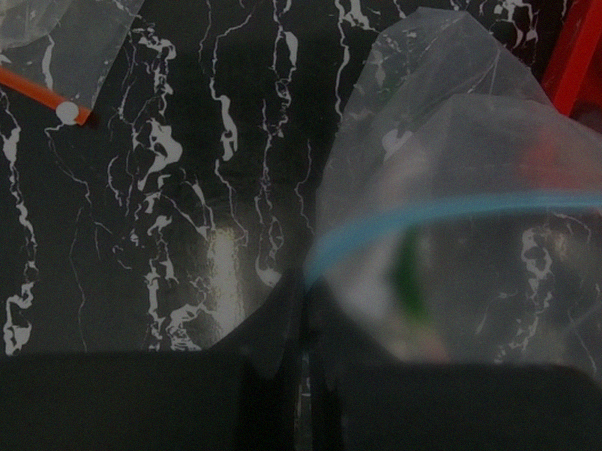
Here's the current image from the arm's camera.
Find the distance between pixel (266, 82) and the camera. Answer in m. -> Somewhere near 0.359 m.
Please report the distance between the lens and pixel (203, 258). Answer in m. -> Close to 0.367 m.
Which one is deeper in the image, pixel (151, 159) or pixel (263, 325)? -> Probably pixel (151, 159).
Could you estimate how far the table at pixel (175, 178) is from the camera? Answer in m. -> 0.364 m from the camera.
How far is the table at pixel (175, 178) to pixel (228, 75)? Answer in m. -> Best guess: 0.093 m.
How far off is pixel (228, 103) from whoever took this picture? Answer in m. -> Somewhere near 0.360 m.
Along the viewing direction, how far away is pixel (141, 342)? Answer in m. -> Its depth is about 0.371 m.
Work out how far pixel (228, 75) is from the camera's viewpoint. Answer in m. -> Its depth is about 0.359 m.
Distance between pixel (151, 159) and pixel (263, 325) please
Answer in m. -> ~0.297 m
